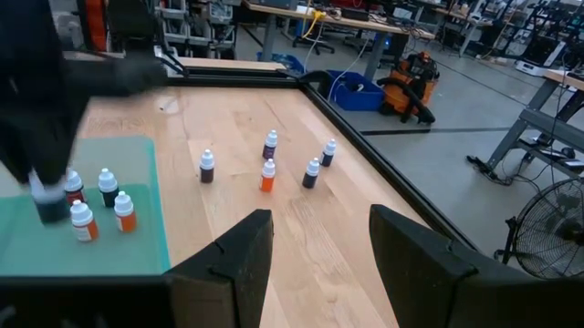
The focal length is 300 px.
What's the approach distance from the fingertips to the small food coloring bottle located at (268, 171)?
I'd say 0.277 m.
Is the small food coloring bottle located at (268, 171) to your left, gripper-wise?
yes
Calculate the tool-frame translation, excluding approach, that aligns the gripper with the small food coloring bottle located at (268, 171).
You'd move 0.045 m to the left and 0.093 m down.
